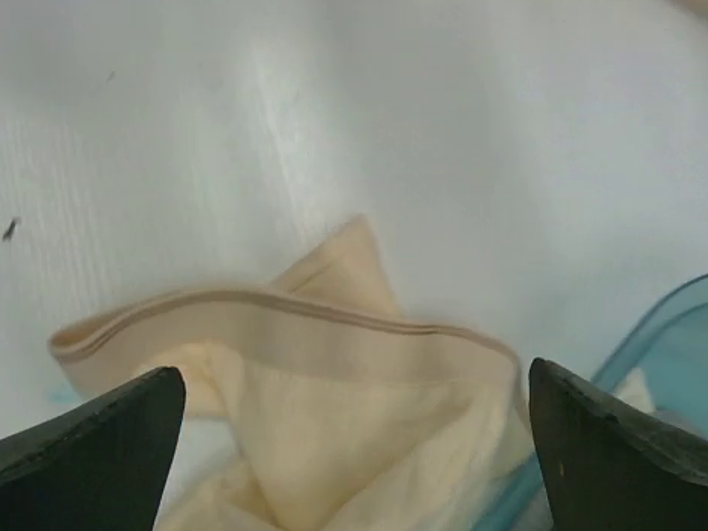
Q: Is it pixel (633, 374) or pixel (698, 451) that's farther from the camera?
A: pixel (633, 374)
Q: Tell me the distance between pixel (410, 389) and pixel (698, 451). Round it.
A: about 21 centimeters
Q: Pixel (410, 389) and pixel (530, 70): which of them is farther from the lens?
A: pixel (530, 70)
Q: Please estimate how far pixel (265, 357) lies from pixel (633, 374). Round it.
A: about 18 centimeters
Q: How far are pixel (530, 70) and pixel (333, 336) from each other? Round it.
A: about 20 centimeters
